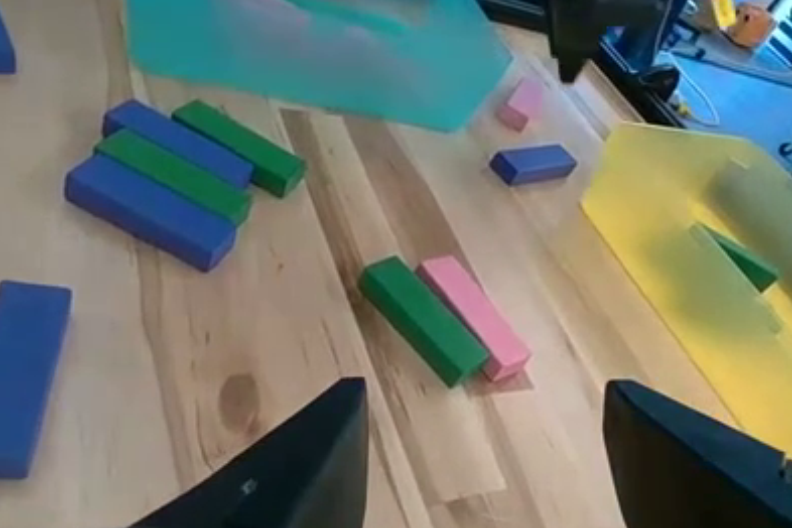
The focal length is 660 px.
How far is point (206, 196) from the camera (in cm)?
32.4
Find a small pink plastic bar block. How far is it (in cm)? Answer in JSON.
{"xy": [440, 271], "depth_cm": 35.7}
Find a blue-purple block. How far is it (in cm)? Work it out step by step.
Position in the image: (109, 190)
Edges: (74, 171), (226, 251)
Size in the image = √((226 - 74)² + (251 - 171)²) = 172 px
Real size ≈ 7.7 cm
Distance = focal length × real size / size in the image = 660 × 7.7 / 172 = 29.5 cm
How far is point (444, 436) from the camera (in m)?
0.300
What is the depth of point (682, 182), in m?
0.569
